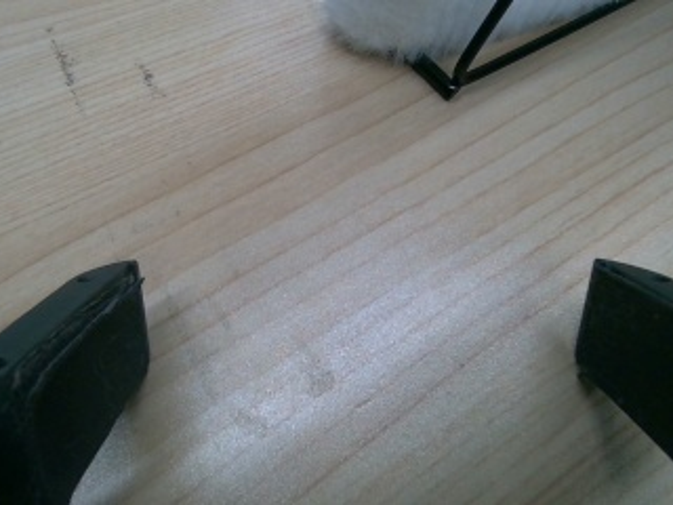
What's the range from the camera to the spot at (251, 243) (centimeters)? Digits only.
11.4
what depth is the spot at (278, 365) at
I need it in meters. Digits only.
0.101
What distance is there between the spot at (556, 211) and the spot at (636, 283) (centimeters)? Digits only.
4.6
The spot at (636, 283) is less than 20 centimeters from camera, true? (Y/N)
Y
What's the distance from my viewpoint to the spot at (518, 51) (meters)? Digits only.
0.142
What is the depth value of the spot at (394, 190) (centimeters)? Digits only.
12.2
